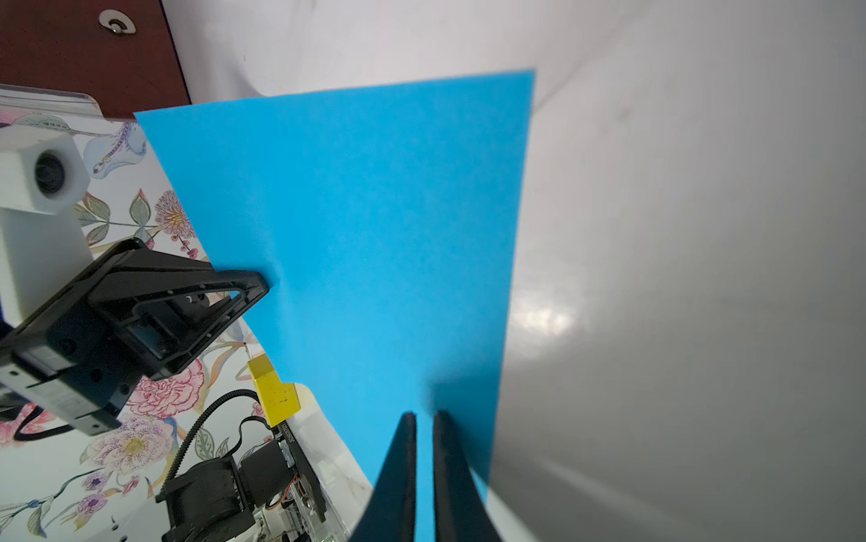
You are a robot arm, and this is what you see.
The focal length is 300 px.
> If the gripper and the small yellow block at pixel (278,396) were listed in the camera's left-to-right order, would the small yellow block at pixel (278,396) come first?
yes
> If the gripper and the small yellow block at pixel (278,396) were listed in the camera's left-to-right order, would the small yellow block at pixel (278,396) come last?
no
